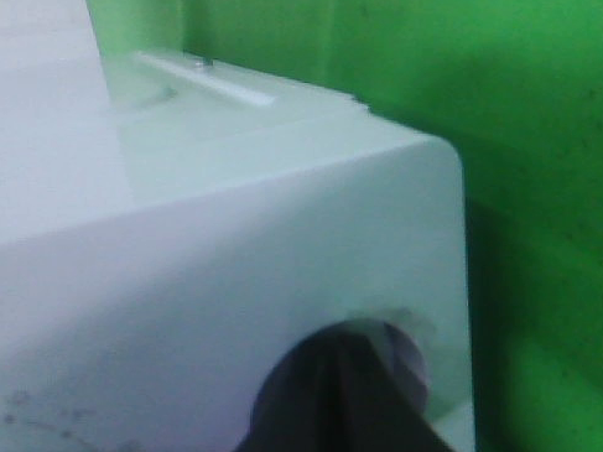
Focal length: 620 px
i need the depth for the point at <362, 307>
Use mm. Roughly 105 millimetres.
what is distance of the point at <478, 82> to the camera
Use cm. It's about 12.5 centimetres away.
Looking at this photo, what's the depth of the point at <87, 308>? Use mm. About 88 millimetres from the camera.
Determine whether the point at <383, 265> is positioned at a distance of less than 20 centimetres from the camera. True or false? true
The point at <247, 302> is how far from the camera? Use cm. The camera is 9.7 centimetres from the point at <247, 302>.
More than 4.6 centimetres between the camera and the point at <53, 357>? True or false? true
